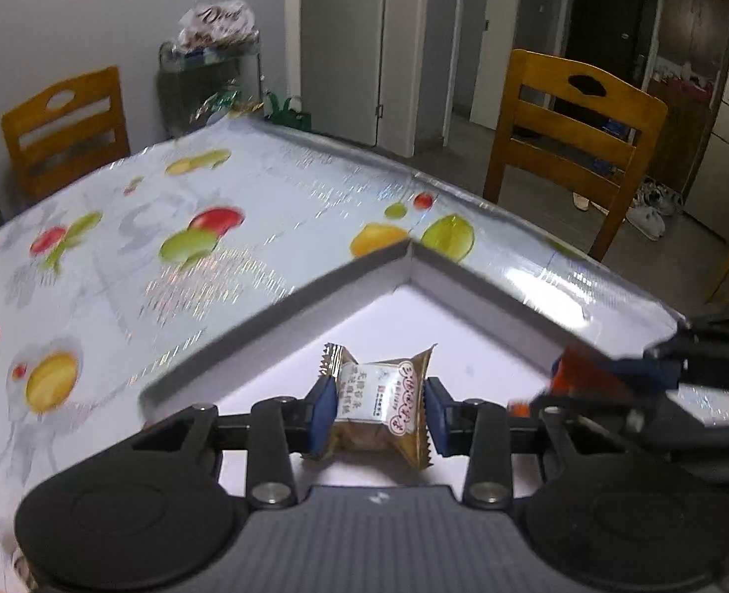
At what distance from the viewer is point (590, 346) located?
0.179 meters

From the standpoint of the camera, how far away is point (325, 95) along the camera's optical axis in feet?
7.890

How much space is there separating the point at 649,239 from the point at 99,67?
2893 mm

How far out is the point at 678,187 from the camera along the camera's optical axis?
2171 millimetres

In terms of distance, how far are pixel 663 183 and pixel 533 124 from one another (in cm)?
262.5

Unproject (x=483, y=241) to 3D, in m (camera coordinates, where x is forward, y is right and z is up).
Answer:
(0.285, 0.096, 0.044)

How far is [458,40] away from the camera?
2.001m

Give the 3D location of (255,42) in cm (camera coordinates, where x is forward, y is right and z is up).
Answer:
(101.2, -38.3, 87.0)

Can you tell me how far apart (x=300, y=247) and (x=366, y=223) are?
0.204ft

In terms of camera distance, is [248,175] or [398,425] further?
[248,175]

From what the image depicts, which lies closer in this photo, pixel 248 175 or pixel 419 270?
pixel 419 270

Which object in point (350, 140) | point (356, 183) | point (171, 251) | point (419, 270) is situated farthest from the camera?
point (350, 140)

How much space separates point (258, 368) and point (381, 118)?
243.9 centimetres

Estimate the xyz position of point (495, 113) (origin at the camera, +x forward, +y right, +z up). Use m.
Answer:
(2.817, 1.137, 1.611)

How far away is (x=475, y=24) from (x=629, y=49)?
1548 millimetres

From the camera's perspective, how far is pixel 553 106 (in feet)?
9.176

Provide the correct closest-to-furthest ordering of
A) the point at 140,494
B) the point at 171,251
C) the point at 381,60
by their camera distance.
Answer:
the point at 140,494 < the point at 171,251 < the point at 381,60

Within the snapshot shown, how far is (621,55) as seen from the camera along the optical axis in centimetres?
225.6

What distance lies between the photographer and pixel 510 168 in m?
2.264

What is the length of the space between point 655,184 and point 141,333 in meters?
3.324

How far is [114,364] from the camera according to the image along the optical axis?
0.205 metres

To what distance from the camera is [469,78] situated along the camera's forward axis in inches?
104.68

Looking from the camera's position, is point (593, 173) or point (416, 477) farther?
point (593, 173)
